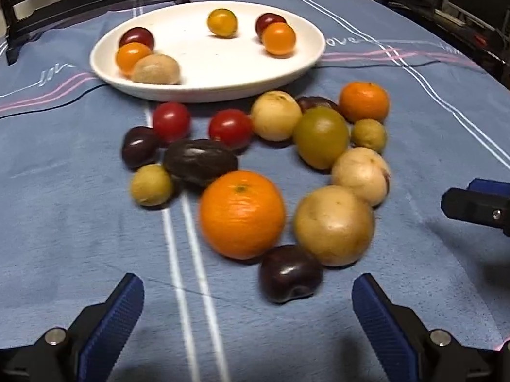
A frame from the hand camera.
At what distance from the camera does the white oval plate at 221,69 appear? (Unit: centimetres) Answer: 28.7 cm
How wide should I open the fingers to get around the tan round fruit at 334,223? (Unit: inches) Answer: 1.7 in
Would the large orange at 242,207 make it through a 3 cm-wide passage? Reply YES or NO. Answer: NO
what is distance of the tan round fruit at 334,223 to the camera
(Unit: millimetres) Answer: 144 mm
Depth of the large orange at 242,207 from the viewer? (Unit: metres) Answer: 0.140 m
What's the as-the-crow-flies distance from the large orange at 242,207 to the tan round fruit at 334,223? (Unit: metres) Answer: 0.047 m
